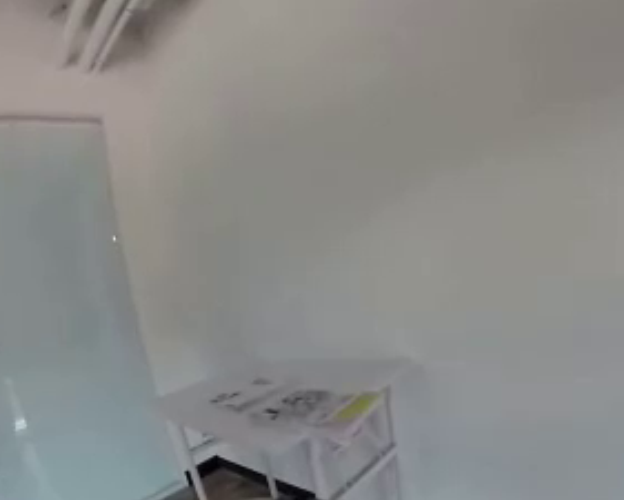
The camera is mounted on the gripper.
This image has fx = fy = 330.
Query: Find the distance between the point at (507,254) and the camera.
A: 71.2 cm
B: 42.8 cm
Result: A
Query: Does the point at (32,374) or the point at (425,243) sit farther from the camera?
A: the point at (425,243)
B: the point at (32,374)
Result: B
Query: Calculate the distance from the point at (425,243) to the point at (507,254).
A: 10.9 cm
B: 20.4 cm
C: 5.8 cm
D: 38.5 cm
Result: B
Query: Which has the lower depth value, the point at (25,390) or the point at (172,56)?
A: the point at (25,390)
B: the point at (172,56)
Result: A
